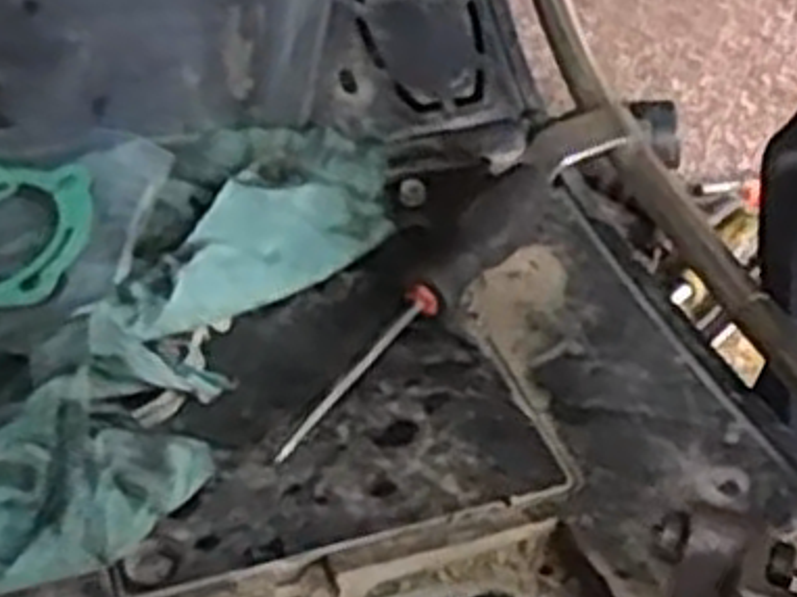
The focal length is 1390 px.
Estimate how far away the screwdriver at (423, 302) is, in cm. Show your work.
Edge pixels: (532, 159), (284, 465)
Actual span across the line of sight ≈ 15.6 cm
Span in pixels = √((532 - 284)² + (465 - 159)²) = 394 px
Distance = focal length × actual span / span in pixels = 1390 × 15.6 / 394 = 55.0 cm
